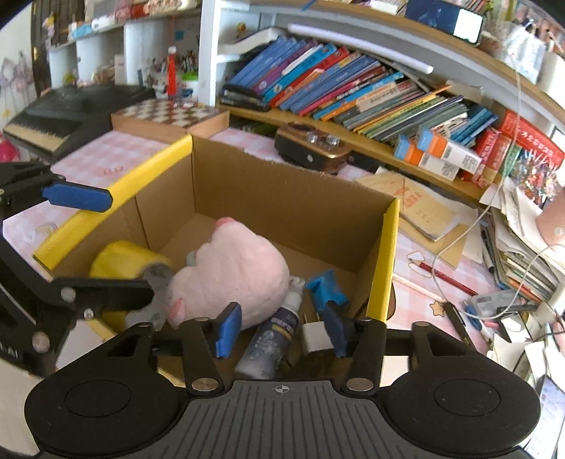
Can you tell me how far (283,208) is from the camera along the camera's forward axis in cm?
28.9

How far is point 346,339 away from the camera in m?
0.093

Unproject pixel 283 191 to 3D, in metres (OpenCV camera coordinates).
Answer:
(0.000, -0.055, 0.273)

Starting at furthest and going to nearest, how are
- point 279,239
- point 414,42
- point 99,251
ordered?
point 414,42 > point 279,239 > point 99,251

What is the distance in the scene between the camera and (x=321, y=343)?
0.220 meters

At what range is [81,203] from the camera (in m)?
0.152

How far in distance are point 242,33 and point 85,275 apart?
71.3cm

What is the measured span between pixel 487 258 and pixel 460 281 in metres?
0.109

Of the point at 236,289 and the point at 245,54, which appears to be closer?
the point at 236,289

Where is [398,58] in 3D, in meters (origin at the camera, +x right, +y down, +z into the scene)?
(0.229, -0.372, 0.393)

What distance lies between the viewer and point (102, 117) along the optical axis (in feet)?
1.651

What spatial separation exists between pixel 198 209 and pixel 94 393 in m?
0.319

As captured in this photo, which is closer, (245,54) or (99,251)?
(99,251)

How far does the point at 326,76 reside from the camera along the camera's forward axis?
1.624 ft

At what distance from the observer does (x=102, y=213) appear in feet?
0.618

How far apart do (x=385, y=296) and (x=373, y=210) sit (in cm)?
11.8

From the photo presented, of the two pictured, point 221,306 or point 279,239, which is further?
point 279,239

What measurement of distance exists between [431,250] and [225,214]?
306 mm

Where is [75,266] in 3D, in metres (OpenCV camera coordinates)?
(-0.175, 0.019, 0.171)

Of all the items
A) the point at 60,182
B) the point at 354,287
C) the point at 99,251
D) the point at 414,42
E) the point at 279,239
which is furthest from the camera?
the point at 414,42

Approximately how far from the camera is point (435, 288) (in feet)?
1.022

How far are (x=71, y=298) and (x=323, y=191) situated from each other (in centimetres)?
22.8

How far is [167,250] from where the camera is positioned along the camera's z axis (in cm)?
29.9
